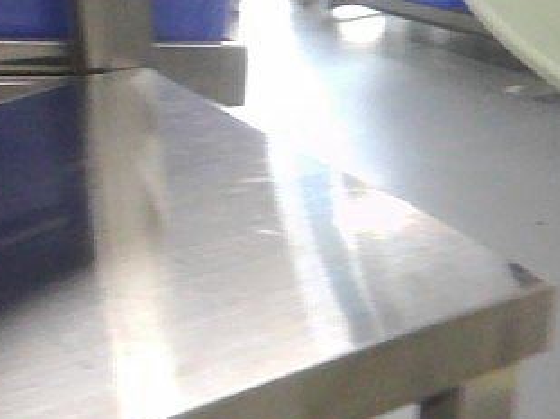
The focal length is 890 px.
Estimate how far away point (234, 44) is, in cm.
96.3
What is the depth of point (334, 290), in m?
0.424
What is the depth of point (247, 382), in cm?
35.0
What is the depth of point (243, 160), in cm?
102.6
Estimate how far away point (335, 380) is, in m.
0.357
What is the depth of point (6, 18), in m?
0.850
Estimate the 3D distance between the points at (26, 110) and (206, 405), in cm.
63.0
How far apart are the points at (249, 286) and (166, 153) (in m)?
0.491
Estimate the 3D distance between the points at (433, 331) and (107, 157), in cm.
59.2
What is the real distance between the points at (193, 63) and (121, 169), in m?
0.141
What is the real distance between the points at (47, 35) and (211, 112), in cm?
20.3
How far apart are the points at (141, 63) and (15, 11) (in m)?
0.134
